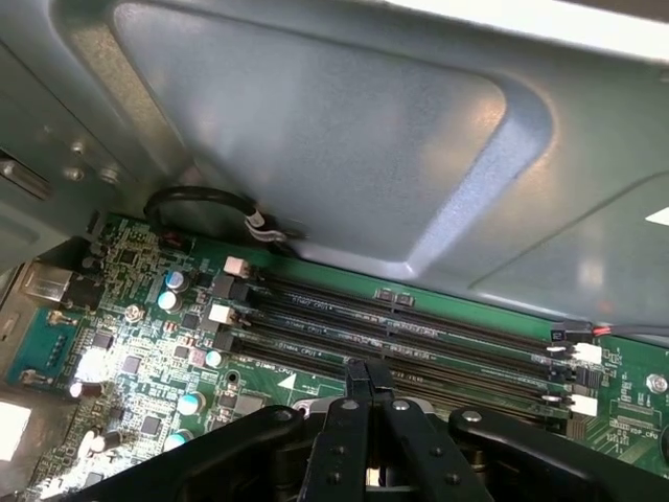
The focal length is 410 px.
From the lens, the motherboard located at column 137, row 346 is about 17.9 centimetres away.
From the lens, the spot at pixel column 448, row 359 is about 17.9 centimetres away.
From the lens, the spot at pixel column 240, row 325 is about 17.0 centimetres away.
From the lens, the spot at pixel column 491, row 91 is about 7.1 centimetres away.
